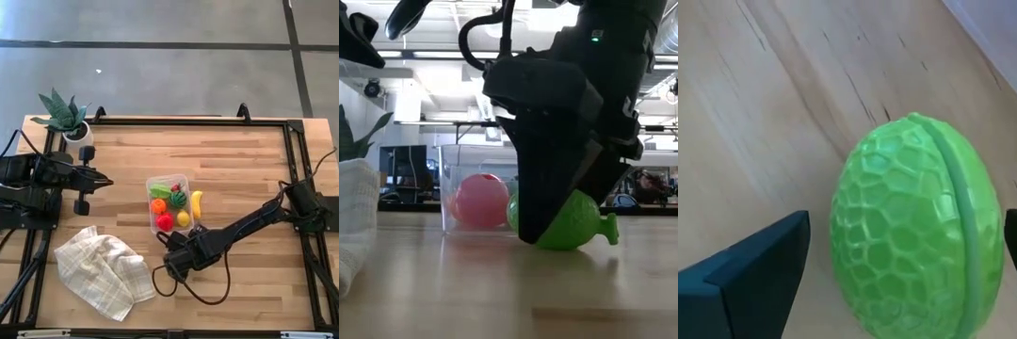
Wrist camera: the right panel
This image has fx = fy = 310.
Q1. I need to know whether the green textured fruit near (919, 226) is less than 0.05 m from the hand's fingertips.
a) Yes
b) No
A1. a)

